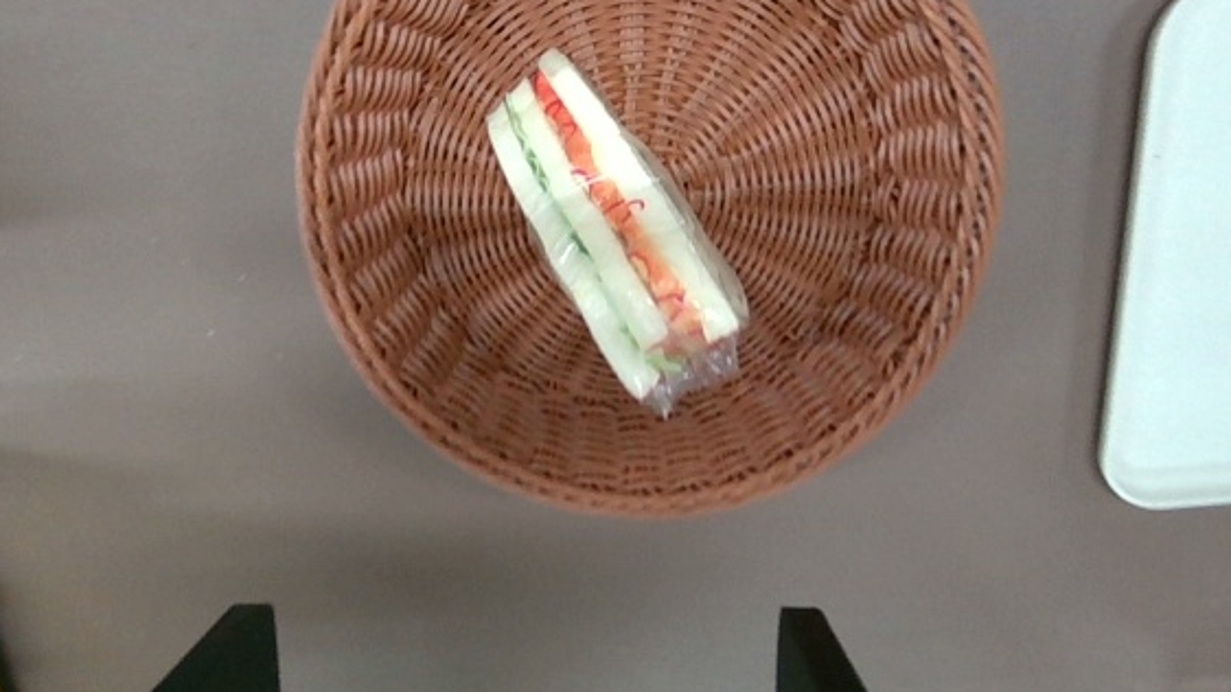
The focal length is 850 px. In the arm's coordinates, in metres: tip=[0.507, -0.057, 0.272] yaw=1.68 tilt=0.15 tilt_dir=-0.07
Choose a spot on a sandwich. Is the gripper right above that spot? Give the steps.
Sandwich: at (612, 237)
Going straight down, the gripper lands at: (583, 283)
Offset right in the image ≈ 0.015 m
Offset up in the image ≈ 0.041 m
Image right, in the arm's axes = (cos(yaw), sin(yaw)) = (cos(1.68), sin(1.68)) = (-0.109, 0.994)
Image up, in the arm's axes = (-sin(yaw), cos(yaw)) = (-0.994, -0.109)
Move = offset right × image right + offset up × image up = 0.015 × (-0.109, 0.994) + 0.041 × (-0.994, -0.109) = (-0.042, 0.010) m
Goal = tip + move = (0.507, -0.057) + (-0.042, 0.010) = (0.465, -0.047) m
Length of the move = √((-0.042)² + 0.010²) = 0.043 m
Lined up (within 0.02 m)? 0.043 ≥ 0.02, so no
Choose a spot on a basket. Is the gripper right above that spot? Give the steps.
Basket: at (855, 117)
Going straight down, the gripper lands at: (583, 283)
Offset right in the image ≈ 0.123 m
Offset up in the image ≈ 0.079 m
Image right, in the arm's axes = (cos(yaw), sin(yaw)) = (cos(1.68), sin(1.68)) = (-0.109, 0.994)
Image up, in the arm's axes = (-sin(yaw), cos(yaw)) = (-0.994, -0.109)
Move = offset right × image right + offset up × image up = 0.123 × (-0.109, 0.994) + 0.079 × (-0.994, -0.109) = (-0.092, 0.114) m
Goal = tip + move = (0.507, -0.057) + (-0.092, 0.114) = (0.415, 0.057) m
Length of the move = √((-0.092)² + 0.114²) = 0.146 m
Lined up (within 0.02 m)? 0.146 ≥ 0.02, so no
